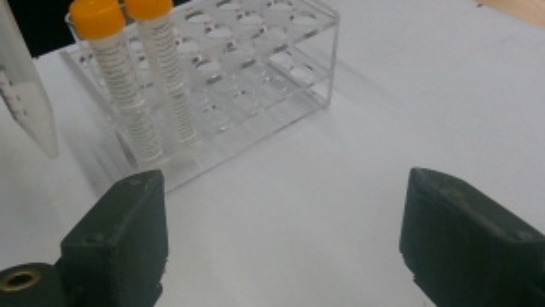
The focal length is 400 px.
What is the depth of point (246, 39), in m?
0.243
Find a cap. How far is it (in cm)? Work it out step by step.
Pixel: (95, 10)
Opposite edges: (75, 23), (118, 8)
Apparent size = sqrt((118 - 75)^2 + (23 - 8)^2) = 46 px
Physical size: about 1.9 cm
Depth = focal length * physical size / apparent size = 400 * 1.9 / 46 = 16.5 cm
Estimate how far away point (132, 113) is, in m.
0.206
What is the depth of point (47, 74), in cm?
35.3
